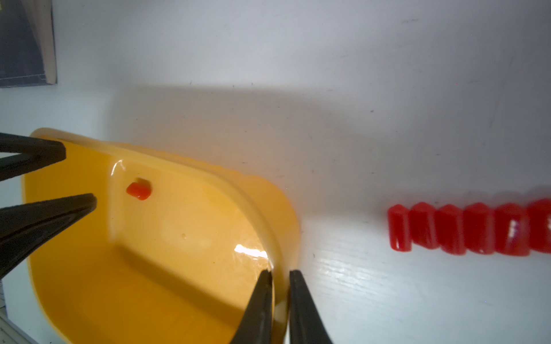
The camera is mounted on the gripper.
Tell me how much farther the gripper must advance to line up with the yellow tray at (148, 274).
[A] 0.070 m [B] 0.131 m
A
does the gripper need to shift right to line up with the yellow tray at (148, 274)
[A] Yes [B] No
B
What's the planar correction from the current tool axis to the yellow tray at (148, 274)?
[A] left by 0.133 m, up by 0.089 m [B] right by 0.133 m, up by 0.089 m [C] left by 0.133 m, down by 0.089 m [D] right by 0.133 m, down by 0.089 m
C
